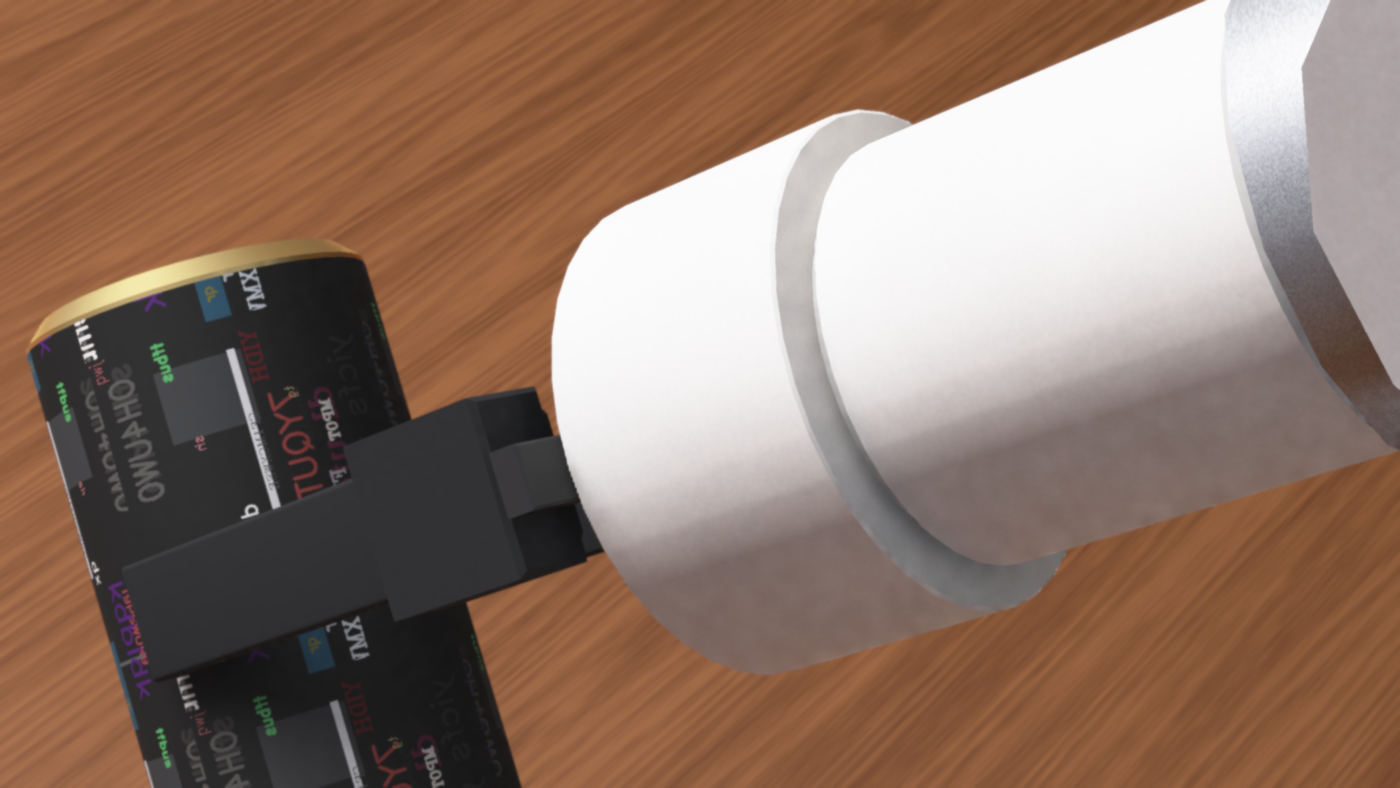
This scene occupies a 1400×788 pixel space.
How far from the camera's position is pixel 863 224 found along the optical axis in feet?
1.285

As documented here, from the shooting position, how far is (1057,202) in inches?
14.49

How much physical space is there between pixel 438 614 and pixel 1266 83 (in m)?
0.208

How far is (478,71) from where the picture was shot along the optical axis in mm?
1289

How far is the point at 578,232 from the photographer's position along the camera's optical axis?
1.181m

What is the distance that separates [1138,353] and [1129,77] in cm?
3.9

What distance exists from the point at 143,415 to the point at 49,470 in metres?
0.596

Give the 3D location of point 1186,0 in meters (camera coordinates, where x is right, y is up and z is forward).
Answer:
(0.241, 0.195, 1.332)

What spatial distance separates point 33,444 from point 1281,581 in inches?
19.22

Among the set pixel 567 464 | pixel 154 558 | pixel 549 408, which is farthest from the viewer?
pixel 549 408

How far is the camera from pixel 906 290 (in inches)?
15.06

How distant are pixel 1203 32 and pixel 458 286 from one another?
0.803 meters

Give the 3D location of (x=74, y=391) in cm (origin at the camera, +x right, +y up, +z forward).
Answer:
(-11.4, 0.0, 48.9)

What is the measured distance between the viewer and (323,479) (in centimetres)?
48.4

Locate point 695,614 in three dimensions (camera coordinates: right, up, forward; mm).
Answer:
(-1, -34, 415)

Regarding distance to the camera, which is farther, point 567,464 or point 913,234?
point 567,464

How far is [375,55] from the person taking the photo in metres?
1.302

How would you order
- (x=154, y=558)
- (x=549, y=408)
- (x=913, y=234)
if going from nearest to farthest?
(x=913, y=234)
(x=154, y=558)
(x=549, y=408)

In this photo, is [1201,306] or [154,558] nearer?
[1201,306]

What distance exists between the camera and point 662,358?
0.402 meters

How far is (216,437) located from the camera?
480mm
